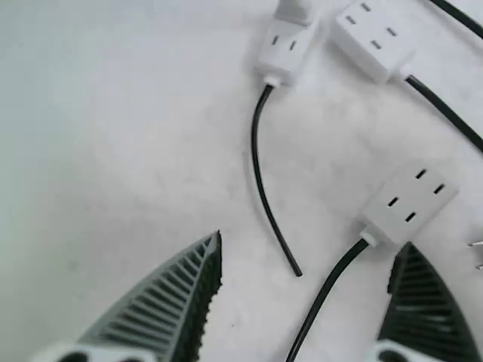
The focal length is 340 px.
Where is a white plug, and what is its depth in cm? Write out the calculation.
Location: (289, 37)
Opposite edges: (266, 33), (307, 50)
Size in pixels = √((307 - 266)² + (50 - 33)²) = 44 px
Physical size ≈ 2.5 cm
Depth = focal length · physical size / size in pixels = 340 · 2.5 / 44 = 19.3 cm
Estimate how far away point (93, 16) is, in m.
0.22
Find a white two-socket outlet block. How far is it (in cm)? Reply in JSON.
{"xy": [379, 45], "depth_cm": 18.7}
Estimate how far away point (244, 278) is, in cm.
19.7
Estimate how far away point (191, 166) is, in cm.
21.0
